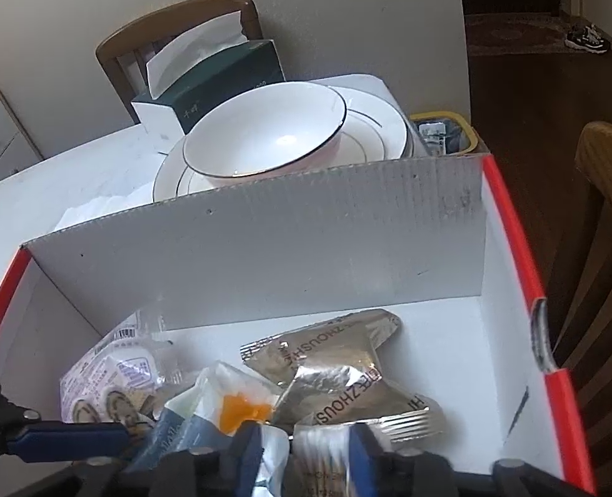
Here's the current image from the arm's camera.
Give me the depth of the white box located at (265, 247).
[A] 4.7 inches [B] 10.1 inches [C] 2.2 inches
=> [B]
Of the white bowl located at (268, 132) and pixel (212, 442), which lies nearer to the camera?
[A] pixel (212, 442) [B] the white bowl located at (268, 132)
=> [A]
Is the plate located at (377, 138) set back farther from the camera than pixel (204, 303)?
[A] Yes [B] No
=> [A]
